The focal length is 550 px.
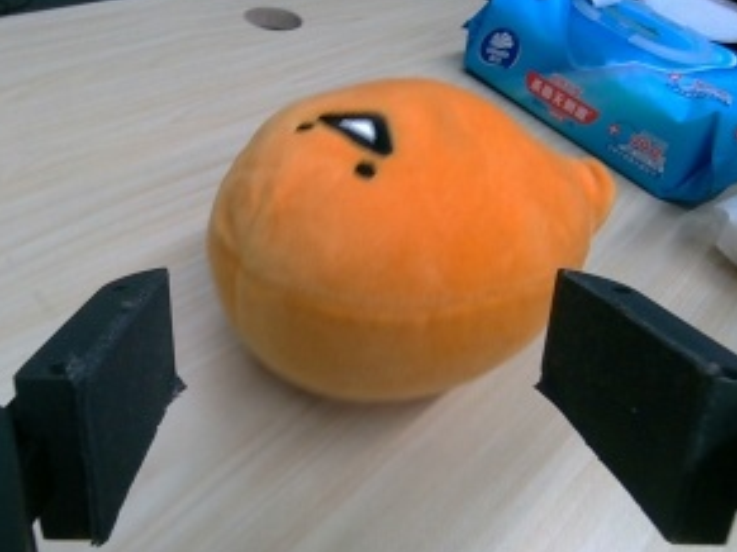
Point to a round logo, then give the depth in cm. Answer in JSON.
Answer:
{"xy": [500, 46], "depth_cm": 41.3}

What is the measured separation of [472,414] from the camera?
0.230 metres

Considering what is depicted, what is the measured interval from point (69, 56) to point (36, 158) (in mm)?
118

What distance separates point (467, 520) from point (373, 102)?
14.6 cm

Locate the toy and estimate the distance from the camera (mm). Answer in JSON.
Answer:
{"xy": [401, 234], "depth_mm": 152}

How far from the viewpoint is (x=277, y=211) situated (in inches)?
5.97

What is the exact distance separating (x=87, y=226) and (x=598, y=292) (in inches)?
9.34

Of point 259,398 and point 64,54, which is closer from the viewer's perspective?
point 259,398

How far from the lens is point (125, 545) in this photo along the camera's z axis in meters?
0.167

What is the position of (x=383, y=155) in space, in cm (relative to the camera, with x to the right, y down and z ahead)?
(0.4, -3.4, 15.8)

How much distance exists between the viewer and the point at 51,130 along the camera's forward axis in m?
0.297

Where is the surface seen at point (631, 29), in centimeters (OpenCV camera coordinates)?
(17.4, -16.5, 38.0)

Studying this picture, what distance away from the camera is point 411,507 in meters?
0.197

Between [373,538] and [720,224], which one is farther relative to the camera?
[720,224]

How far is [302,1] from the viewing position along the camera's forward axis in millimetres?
491

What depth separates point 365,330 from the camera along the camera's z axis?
155mm

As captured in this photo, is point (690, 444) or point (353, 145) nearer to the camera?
point (690, 444)

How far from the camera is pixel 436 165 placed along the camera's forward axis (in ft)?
0.527

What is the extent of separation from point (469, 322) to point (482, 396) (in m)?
0.083
